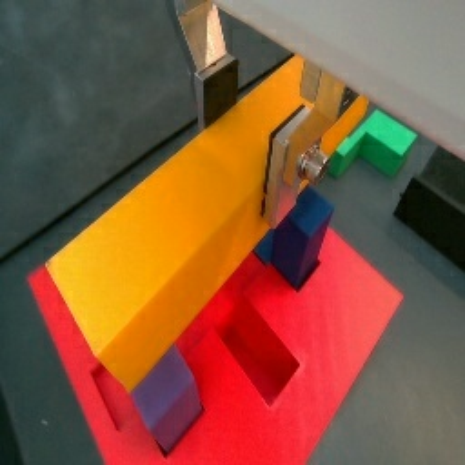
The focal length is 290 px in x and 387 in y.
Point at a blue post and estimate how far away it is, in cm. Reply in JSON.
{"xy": [302, 237], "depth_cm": 20.3}
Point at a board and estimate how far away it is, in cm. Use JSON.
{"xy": [346, 318], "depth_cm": 23.0}
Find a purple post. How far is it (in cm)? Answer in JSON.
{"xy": [169, 396], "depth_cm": 15.1}
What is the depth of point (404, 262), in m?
0.317
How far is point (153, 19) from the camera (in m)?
0.392
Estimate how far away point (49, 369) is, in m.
0.264
